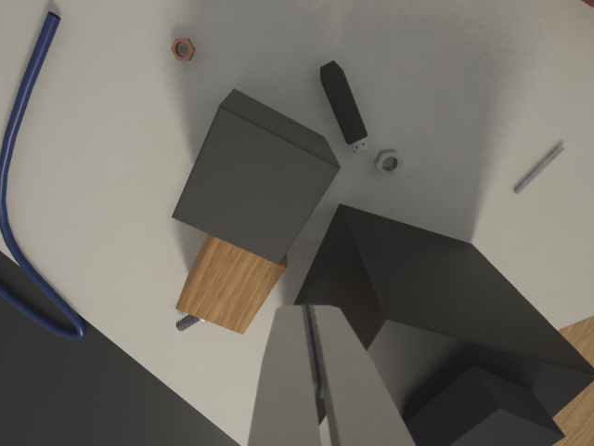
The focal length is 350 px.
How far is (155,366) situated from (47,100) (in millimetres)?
203

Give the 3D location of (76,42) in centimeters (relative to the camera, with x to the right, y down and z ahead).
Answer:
(-10.9, -8.9, 16.3)

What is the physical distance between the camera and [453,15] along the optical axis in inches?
6.72

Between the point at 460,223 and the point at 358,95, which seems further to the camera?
the point at 460,223

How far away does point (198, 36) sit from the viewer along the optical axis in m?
0.166

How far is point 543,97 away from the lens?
191 millimetres

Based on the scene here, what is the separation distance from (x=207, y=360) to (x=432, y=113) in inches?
9.01

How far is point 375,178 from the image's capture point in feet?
0.675

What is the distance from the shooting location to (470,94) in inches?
7.39

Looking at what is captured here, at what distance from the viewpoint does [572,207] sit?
0.222 meters

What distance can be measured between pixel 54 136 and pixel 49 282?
0.349 feet

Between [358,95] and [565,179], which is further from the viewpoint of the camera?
[565,179]

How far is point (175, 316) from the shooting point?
24.5 centimetres

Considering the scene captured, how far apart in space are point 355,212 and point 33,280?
8.46 inches

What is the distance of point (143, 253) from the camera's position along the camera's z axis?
0.219m

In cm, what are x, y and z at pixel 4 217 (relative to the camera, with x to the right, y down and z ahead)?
(-17.9, -0.3, 19.7)

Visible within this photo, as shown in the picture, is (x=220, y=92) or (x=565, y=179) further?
(x=565, y=179)
